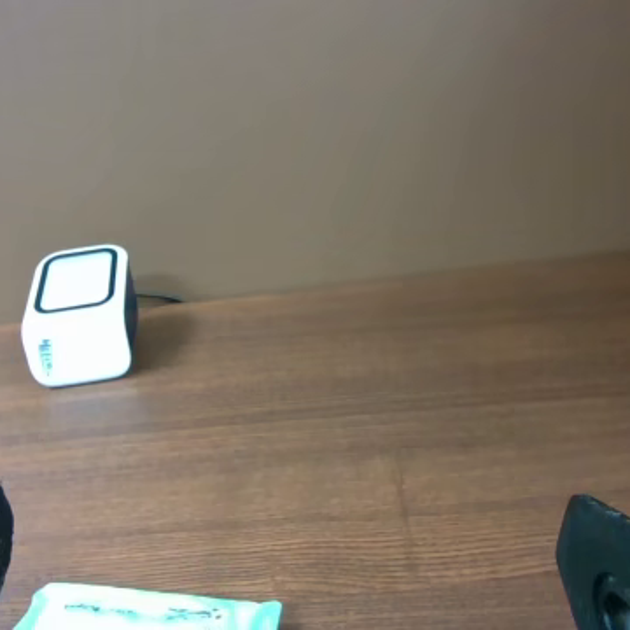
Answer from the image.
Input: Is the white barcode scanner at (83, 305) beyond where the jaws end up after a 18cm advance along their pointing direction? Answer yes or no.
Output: Yes
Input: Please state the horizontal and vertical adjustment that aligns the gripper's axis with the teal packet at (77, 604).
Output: 99mm to the left, then 166mm down
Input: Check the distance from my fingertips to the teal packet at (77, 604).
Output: ~225mm
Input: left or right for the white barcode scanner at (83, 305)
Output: Left
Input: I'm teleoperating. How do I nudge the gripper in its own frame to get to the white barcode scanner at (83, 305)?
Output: 179mm to the left, then 128mm down, then 379mm forward
